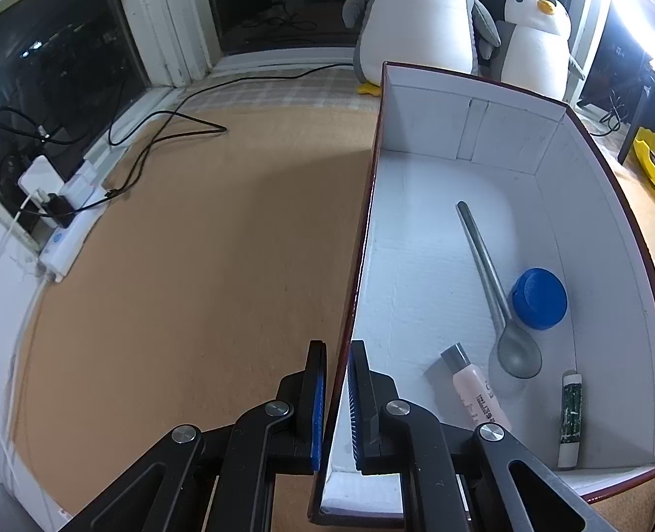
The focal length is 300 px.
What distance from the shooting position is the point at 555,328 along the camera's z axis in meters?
0.19

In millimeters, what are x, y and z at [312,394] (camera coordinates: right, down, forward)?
(-5, 38, 85)

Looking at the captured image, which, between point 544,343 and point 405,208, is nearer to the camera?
point 544,343

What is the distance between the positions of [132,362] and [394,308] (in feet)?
0.70

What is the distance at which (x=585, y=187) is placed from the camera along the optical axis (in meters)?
0.18

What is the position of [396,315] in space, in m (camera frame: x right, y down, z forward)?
(0.048, 0.035, 0.208)

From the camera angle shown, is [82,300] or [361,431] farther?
[82,300]

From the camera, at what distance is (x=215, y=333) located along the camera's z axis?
212 mm

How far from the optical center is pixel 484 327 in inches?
7.76

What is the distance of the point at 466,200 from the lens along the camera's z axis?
26.0 centimetres

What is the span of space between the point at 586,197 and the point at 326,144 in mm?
267

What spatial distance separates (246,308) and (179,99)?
443mm

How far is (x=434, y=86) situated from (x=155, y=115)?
44.1 centimetres

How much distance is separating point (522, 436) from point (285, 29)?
2.218ft

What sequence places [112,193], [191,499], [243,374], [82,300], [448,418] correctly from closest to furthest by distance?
1. [191,499]
2. [448,418]
3. [243,374]
4. [82,300]
5. [112,193]

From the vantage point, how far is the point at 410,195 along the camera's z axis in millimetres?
265

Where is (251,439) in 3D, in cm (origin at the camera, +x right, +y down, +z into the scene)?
(-1.9, 4.3, 6.5)

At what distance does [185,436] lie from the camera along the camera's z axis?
6.4cm

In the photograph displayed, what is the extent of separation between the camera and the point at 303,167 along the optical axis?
11.71 inches

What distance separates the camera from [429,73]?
0.21 meters

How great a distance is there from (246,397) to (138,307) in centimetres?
13.0

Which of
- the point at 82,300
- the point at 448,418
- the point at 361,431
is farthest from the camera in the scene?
the point at 82,300
